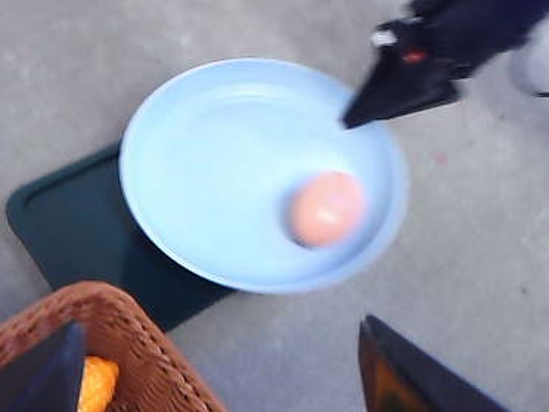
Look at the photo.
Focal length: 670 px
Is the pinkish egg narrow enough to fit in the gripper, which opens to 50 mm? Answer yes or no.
No
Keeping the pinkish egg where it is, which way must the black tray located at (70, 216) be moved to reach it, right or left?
right
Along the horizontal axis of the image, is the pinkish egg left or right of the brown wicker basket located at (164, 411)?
right
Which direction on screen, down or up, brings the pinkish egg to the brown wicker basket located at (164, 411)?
down
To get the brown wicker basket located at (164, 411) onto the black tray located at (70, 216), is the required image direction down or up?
up
